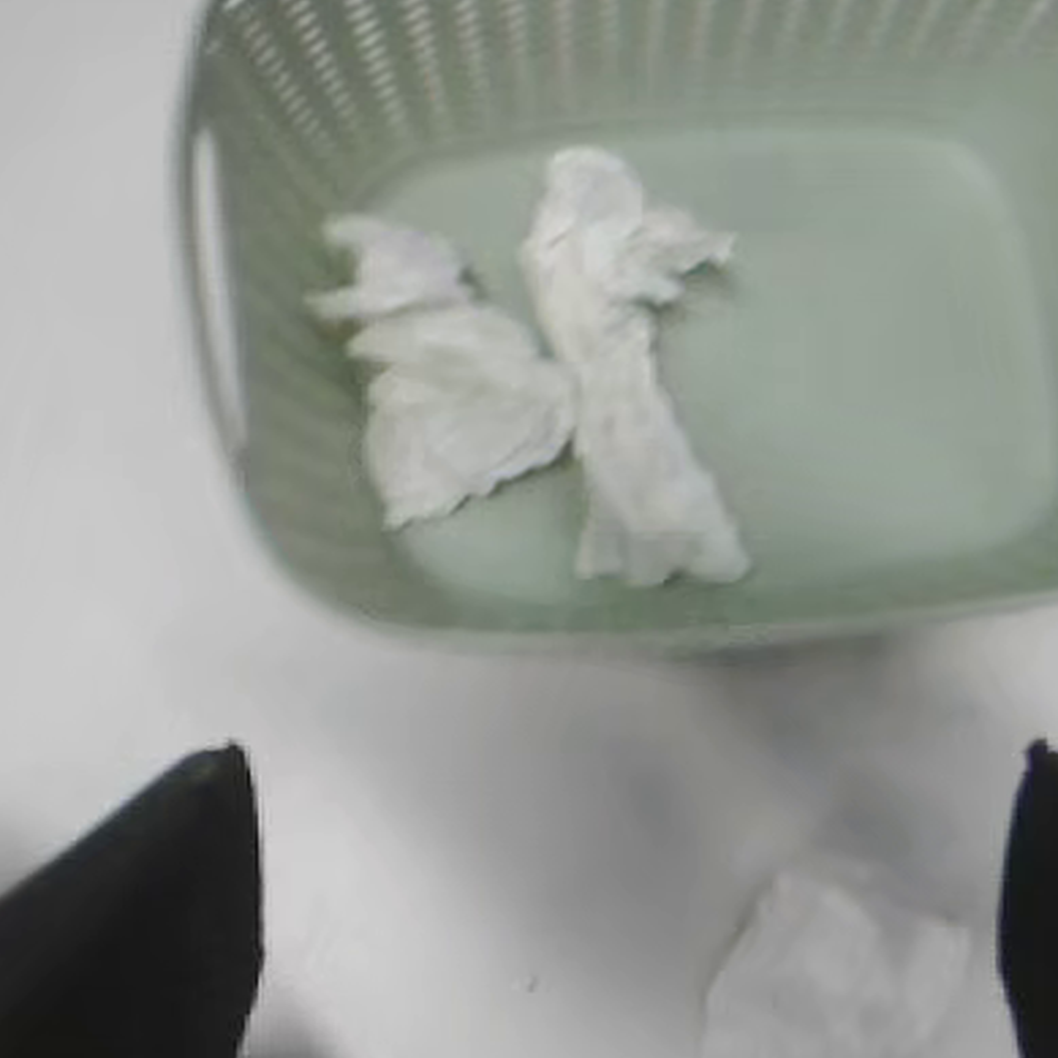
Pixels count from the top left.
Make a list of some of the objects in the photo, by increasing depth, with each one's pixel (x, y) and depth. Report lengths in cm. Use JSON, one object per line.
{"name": "white crumpled tissue", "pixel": [463, 401], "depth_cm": 33.7}
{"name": "white crumpled tissue", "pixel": [599, 259], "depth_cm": 35.1}

